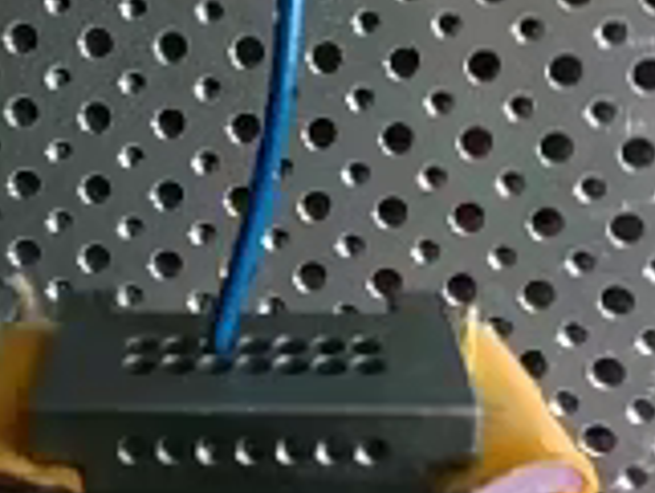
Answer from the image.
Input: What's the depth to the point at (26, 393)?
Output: 12.1 centimeters.
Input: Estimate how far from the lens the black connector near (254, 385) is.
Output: 11.4 centimeters.
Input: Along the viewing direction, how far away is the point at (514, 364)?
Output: 12.8 centimeters.
